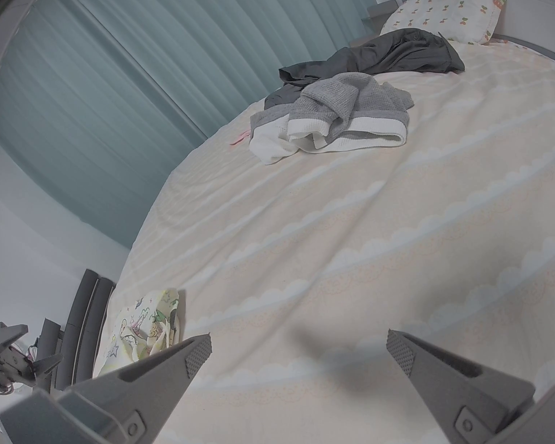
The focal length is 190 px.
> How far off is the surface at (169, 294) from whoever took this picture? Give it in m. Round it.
roughly 0.26 m
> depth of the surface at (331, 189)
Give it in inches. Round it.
roughly 9 in
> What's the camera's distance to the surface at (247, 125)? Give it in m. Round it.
roughly 0.73 m
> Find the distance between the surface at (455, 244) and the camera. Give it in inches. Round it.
roughly 4 in
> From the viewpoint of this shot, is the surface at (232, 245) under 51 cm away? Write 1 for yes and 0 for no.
1
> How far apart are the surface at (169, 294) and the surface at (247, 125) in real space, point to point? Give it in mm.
roughly 695 mm
